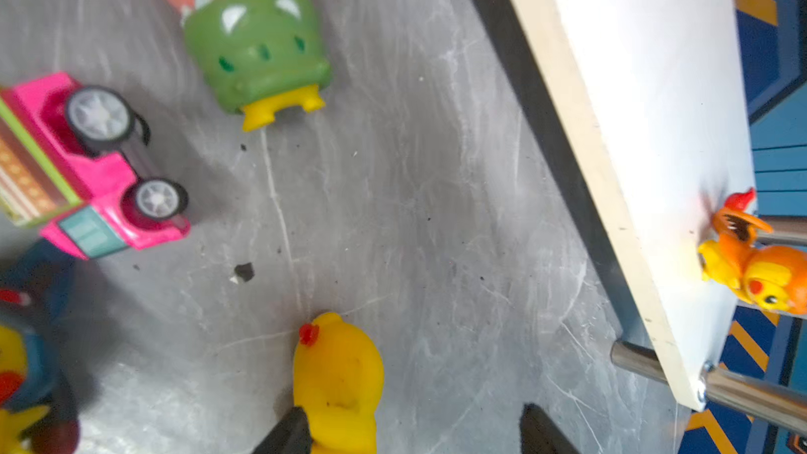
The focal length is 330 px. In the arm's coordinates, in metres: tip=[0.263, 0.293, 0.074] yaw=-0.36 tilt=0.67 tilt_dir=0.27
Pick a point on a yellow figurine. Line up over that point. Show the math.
Yellow figurine: pixel (338, 392)
Going straight down, the gripper lands at: (354, 364)
Offset right in the image ≈ -0.008 m
Offset up in the image ≈ -0.008 m
Image right, in the arm's axes = (cos(yaw), sin(yaw)) = (cos(-0.36), sin(-0.36)) = (0.936, -0.352)
Image up, in the arm's axes = (-sin(yaw), cos(yaw)) = (0.352, 0.936)
Move = offset right × image right + offset up × image up = -0.008 × (0.936, -0.352) + (-0.008) × (0.352, 0.936) = (-0.010, -0.005) m
Goal = tip + move = (0.263, 0.293) + (-0.010, -0.005) = (0.253, 0.288) m
Length of the move = √((-0.010)² + (-0.005)²) = 0.011 m
Lined up to begin with (within 0.02 m)? 0.011 < 0.02, so yes
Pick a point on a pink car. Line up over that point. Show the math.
Pink car: pixel (97, 170)
Going straight down, the gripper lands at: (354, 364)
Offset right in the image ≈ -0.068 m
Offset up in the image ≈ 0.065 m
Image right, in the arm's axes = (cos(yaw), sin(yaw)) = (cos(-0.36), sin(-0.36)) = (0.936, -0.352)
Image up, in the arm's axes = (-sin(yaw), cos(yaw)) = (0.352, 0.936)
Move = offset right × image right + offset up × image up = -0.068 × (0.936, -0.352) + 0.065 × (0.352, 0.936) = (-0.041, 0.085) m
Goal = tip + move = (0.263, 0.293) + (-0.041, 0.085) = (0.222, 0.378) m
Length of the move = √((-0.041)² + 0.085²) = 0.094 m
Lined up to begin with (within 0.02 m)? 0.094 ≥ 0.02, so no
